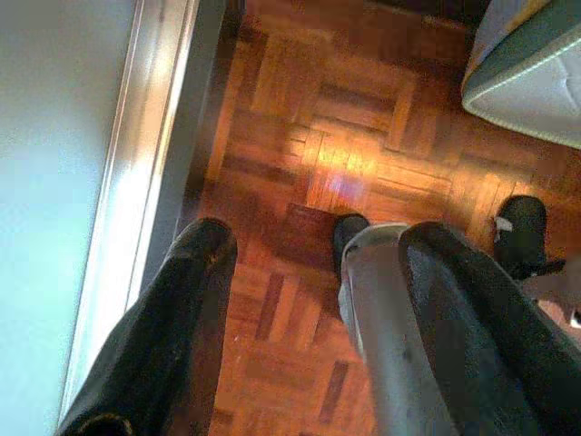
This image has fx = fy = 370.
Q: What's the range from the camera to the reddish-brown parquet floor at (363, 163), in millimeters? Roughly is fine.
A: about 608mm
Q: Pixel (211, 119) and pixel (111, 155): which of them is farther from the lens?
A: pixel (211, 119)
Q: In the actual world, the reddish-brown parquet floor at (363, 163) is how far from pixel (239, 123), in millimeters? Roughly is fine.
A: about 214mm
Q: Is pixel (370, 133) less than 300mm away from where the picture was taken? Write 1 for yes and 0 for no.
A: 0
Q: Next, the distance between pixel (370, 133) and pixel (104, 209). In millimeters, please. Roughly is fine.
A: about 408mm
